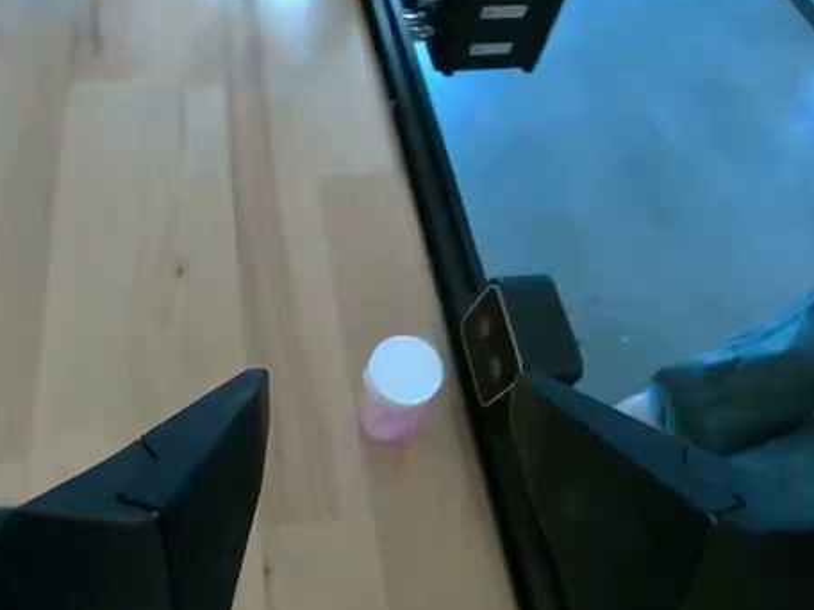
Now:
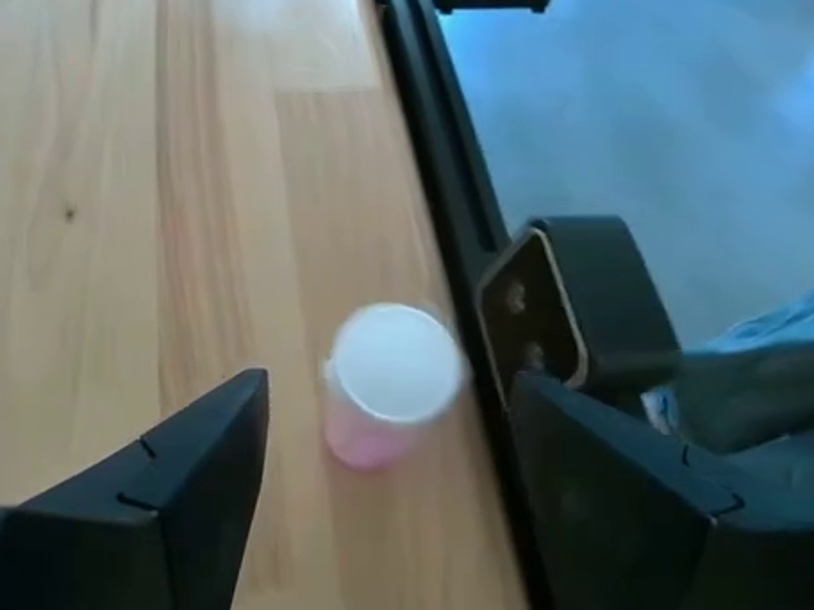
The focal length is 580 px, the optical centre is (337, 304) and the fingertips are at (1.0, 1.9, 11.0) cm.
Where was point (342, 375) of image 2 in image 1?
[375, 380]
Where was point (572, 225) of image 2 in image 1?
[516, 282]
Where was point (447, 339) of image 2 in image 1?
[436, 356]
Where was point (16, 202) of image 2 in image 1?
[142, 263]
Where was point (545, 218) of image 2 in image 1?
[500, 277]
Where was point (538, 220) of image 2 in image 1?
[495, 279]
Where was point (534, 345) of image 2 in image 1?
[495, 358]
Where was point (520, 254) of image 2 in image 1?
[483, 300]
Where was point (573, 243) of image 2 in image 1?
[517, 294]
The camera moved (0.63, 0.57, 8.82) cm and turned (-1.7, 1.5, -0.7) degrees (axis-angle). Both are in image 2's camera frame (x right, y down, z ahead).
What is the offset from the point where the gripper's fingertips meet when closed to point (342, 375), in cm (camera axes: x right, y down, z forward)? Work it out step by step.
Same point in image 1: (375, 380)
Lens distortion: small, but the shift is too small to rely on once the turn is undone
Depth ≈ 12.2 cm
Right of the camera = (x - centre x) × depth / focal length = (342 - 337) × 12.2 / 580 = 0.1 cm
Down from the camera = (y - centre y) × depth / focal length = (375 - 304) × 12.2 / 580 = 1.5 cm
From the fingertips = (right, down, depth) - fingertips = (0.1, 1.5, 12.2) - (1.0, 1.9, 11.0) = (-0.9, -0.4, 1.2) cm
Between the fingers? maybe
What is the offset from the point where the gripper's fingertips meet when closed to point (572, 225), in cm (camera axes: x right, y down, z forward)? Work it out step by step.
Same point in image 1: (516, 282)
Lens distortion: small
Without the rotation = (516, 282) rotated by (1.7, -1.5, 0.7) degrees = (500, 267)
Parallax in x = 500 - 572 = -72 px
Pixels from centre = 500 - 337 = 163 px
Depth = (focal length × move right - pixels from centre × move ahead) / parallax = (580 × 0.63 - 163 × 8.82) / (-72) = (365.4 - 1437.66) / (-72) = -1072.26 / (-72) = 14.9 cm
Right of the camera = (x - centre x) × depth / focal length = (572 - 337) × 14.9 / 580 = 6.0 cm
Down from the camera = (y - centre y) × depth / focal length = (225 - 304) × 14.9 / 580 = -2.0 cm
From the fingertips = (right, down, depth) - fingertips = (6.0, -2.0, 14.9) - (1.0, 1.9, 11.0) = (5.0, -3.9, 3.9) cm
Between the fingers? no
